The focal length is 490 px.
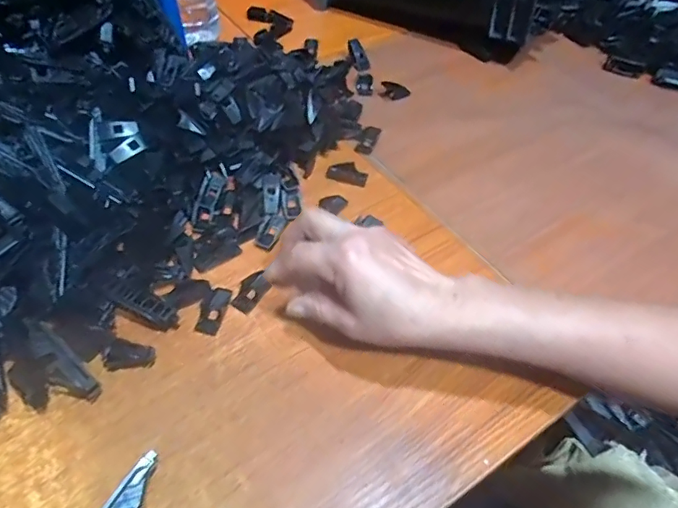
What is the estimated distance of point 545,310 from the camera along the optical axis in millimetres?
311

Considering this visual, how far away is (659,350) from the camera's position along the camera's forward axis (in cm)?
29.3

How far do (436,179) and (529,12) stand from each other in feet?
0.87

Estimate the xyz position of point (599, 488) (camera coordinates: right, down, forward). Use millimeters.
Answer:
(283, 255, 531)

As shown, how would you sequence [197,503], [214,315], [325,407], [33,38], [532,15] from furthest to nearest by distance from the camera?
[532,15]
[33,38]
[214,315]
[325,407]
[197,503]

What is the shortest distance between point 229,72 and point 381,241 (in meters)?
0.28

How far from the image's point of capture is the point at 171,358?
1.235ft

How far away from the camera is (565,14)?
0.73 m

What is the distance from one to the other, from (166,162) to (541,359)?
0.36 metres

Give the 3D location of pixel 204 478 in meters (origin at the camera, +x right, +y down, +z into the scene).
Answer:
(-0.089, 0.148, 0.323)

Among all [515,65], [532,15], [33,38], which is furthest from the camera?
[515,65]

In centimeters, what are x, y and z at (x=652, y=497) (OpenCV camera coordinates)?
(32.5, 25.2, 50.7)

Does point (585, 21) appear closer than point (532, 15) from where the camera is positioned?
No

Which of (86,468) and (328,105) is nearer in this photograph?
(86,468)

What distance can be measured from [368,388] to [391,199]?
0.640 ft

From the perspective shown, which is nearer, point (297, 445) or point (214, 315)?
point (297, 445)

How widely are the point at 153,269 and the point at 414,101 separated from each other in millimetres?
378

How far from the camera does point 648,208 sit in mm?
507

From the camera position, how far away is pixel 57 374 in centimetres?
34.5

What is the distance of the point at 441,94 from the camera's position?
24.53 inches

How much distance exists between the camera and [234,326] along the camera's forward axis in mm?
391

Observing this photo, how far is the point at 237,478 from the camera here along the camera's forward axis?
0.32m

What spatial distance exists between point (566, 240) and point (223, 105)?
1.199 feet
